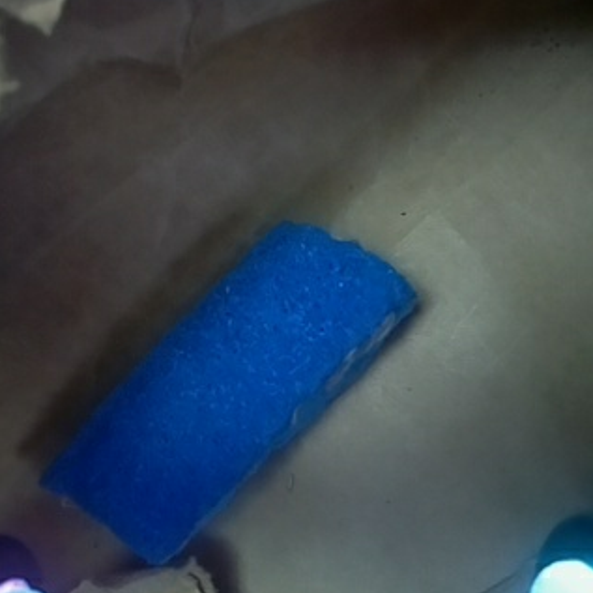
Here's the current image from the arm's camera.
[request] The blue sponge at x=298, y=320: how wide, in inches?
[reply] 1 in.
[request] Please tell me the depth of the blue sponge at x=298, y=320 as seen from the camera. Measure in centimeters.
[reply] 10 cm.
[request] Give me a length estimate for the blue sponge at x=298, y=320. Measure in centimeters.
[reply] 7 cm.
